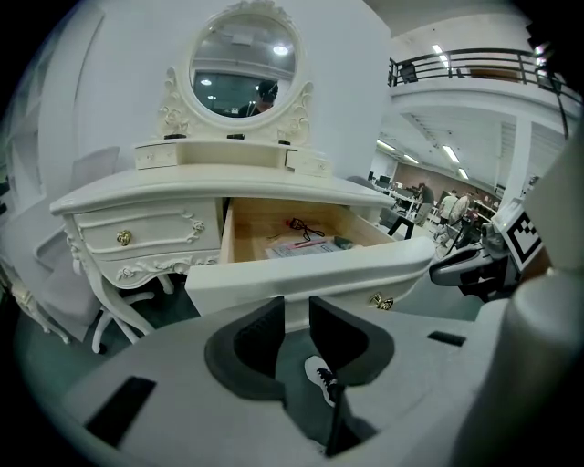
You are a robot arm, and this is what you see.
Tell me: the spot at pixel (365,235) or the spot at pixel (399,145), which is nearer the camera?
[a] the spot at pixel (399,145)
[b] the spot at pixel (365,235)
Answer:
[b] the spot at pixel (365,235)
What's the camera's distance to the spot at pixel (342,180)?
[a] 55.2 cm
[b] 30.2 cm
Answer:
[a] 55.2 cm
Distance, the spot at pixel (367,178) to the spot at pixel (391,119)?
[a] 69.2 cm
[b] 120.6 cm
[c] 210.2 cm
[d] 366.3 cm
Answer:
[d] 366.3 cm
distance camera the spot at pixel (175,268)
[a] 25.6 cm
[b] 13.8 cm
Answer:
[a] 25.6 cm
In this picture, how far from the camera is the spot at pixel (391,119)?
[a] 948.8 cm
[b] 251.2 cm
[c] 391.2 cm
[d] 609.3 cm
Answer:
[b] 251.2 cm
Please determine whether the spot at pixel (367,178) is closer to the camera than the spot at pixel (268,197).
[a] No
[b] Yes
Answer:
[a] No
